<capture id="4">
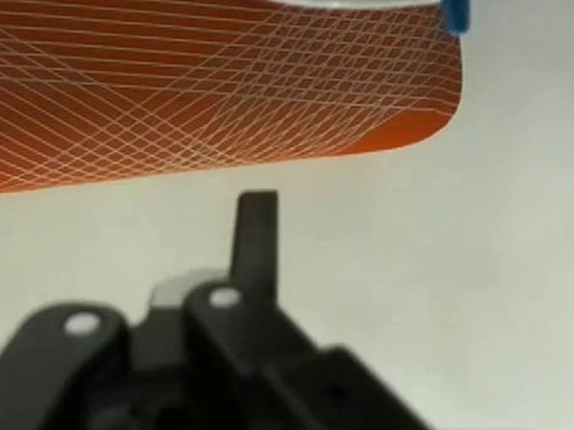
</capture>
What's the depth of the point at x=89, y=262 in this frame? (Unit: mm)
1105
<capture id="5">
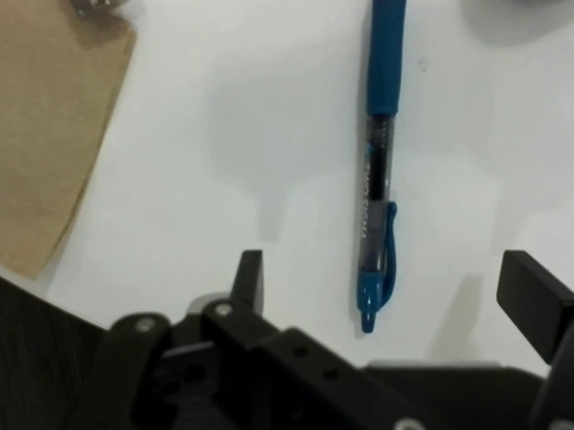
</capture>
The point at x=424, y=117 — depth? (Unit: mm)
161
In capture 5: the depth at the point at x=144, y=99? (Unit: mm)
164
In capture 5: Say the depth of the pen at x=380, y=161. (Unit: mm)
160
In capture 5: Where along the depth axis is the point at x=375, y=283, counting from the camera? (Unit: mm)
174
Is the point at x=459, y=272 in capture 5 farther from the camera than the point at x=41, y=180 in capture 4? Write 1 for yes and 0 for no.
0
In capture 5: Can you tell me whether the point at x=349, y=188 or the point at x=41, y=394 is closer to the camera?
point at x=349, y=188
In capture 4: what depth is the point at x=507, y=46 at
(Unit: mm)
1214
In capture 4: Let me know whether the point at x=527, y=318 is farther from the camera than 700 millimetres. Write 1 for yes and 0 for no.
1
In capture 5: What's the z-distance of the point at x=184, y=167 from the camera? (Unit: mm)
170
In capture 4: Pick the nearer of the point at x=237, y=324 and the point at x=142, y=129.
point at x=237, y=324
